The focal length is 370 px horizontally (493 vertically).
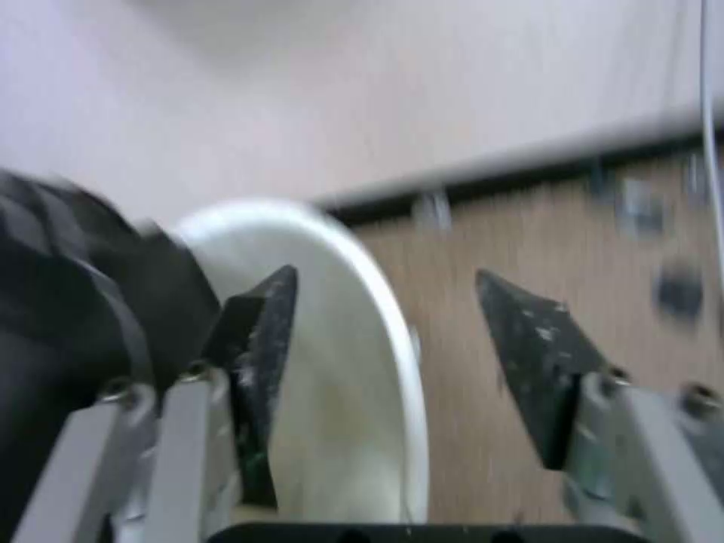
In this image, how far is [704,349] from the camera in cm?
41.9

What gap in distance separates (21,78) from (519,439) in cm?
68.2

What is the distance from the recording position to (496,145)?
489 millimetres

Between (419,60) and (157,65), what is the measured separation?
309 millimetres

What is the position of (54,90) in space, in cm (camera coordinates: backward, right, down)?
(-45.2, -38.6, -17.1)

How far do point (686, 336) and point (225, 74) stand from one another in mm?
600

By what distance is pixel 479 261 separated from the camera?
53.7cm

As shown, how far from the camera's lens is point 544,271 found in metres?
0.508

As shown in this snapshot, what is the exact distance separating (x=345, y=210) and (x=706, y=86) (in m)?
0.467

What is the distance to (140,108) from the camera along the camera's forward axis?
0.467 m

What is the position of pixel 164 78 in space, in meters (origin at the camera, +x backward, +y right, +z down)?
(-0.441, -0.241, -0.177)

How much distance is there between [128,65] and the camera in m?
0.432

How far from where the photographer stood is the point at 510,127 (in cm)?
47.2

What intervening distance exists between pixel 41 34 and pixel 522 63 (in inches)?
21.56

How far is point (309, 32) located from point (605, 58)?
1.105 ft

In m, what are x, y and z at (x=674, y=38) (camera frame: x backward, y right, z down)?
(-0.398, 0.343, -0.193)

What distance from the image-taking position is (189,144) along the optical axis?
0.502 m

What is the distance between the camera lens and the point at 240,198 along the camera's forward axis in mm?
563
